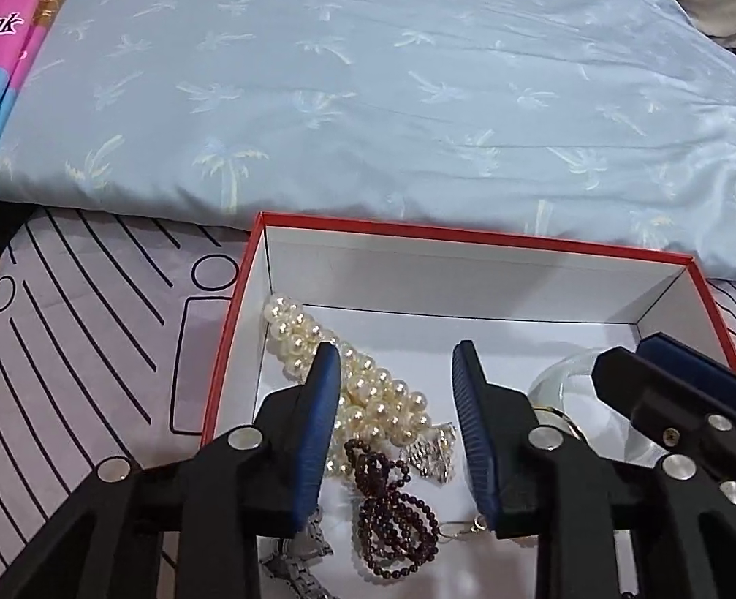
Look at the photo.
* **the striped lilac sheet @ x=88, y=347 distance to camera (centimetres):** 20.1
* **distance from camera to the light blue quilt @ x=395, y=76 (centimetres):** 31.5
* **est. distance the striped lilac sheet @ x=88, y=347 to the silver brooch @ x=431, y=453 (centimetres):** 17.8
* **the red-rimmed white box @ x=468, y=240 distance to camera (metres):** 0.195
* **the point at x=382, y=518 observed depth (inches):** 6.8
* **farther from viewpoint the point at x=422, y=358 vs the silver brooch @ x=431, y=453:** point at x=422, y=358
